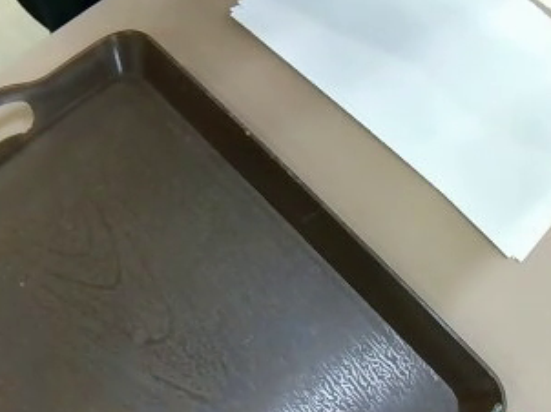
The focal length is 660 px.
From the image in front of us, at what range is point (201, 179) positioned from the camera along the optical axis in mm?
456

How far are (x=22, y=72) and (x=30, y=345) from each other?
22.1 cm

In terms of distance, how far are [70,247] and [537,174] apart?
1.130 feet

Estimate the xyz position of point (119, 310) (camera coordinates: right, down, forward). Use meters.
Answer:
(-0.101, 0.067, 0.415)

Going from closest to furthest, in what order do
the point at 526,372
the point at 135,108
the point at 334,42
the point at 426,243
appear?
the point at 526,372 < the point at 426,243 < the point at 135,108 < the point at 334,42

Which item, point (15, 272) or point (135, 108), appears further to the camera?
point (135, 108)

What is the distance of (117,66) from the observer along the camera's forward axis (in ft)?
1.587

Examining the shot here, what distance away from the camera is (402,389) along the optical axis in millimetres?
401

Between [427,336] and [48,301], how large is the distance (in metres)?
0.247

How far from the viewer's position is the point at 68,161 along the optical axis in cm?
45.8

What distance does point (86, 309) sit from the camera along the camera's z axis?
0.415 meters

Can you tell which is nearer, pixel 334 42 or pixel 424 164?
pixel 424 164

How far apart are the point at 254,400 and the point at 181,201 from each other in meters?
0.144

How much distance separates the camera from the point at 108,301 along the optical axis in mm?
417

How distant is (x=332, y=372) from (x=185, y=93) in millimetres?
220

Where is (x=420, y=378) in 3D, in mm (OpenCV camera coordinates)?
(93, 110, 404)

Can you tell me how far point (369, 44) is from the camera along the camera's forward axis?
0.517 meters

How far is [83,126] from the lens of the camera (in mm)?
471

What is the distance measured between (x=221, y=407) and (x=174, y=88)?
22.8 cm

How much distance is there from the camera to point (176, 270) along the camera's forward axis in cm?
42.8

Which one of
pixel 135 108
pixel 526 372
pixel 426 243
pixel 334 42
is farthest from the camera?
pixel 334 42

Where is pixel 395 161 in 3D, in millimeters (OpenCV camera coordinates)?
(87, -33, 474)

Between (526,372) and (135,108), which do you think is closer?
(526,372)
